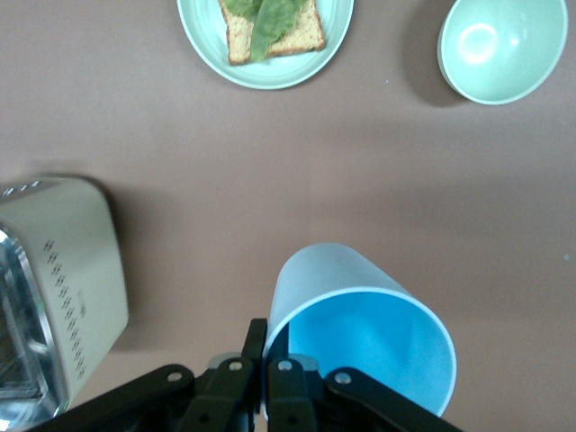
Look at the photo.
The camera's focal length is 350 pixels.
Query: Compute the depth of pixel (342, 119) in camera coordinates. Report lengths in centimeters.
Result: Roughly 45.5 centimeters.
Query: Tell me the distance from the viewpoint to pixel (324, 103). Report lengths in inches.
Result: Depth: 17.6 inches.
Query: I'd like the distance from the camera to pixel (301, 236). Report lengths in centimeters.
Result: Its depth is about 50.4 centimeters.
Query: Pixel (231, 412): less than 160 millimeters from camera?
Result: Yep.
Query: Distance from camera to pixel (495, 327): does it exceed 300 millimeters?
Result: Yep.
